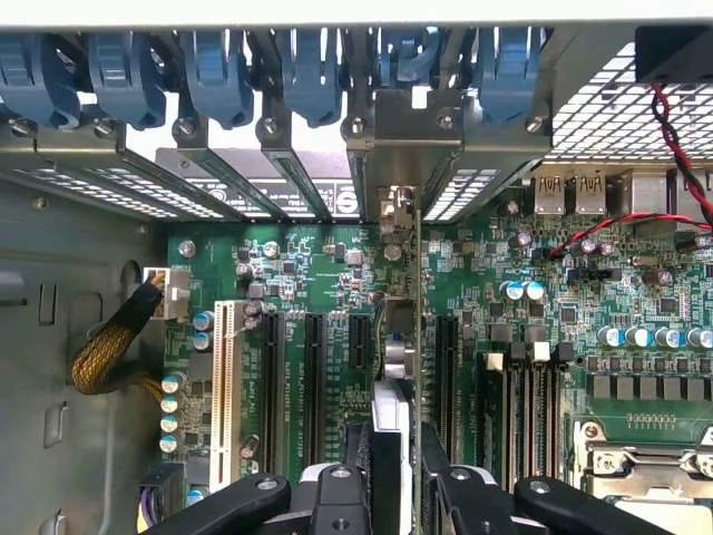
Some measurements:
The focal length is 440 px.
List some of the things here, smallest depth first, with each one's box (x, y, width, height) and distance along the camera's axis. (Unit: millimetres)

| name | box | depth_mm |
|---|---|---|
| blue plastic latch | [472, 27, 69, 96] | 87 |
| blue plastic latch | [180, 30, 74, 99] | 88 |
| blue plastic latch | [276, 29, 66, 99] | 89 |
| blue plastic latch | [88, 31, 78, 98] | 90 |
| blue plastic latch | [0, 33, 80, 95] | 91 |
| blue plastic latch | [379, 27, 61, 62] | 92 |
| red and black wire | [549, 84, 164, 173] | 94 |
| silver capacitor | [569, 239, 28, 17] | 196 |
| silver capacitor | [625, 327, 27, 21] | 196 |
| green motherboard | [165, 216, 548, 278] | 197 |
| silver capacitor | [654, 328, 29, 21] | 197 |
| white PCI slot | [209, 301, 34, 192] | 197 |
| silver capacitor | [686, 328, 27, 21] | 197 |
| silver capacitor | [597, 325, 25, 23] | 198 |
| black PCIe slot | [436, 317, 23, 146] | 204 |
| silver capacitor | [159, 430, 26, 24] | 204 |
| black PCIe slot | [349, 313, 23, 56] | 204 |
| silver capacitor | [162, 371, 24, 22] | 207 |
| black PCIe slot | [303, 313, 25, 153] | 208 |
| black PCIe slot | [260, 312, 25, 162] | 209 |

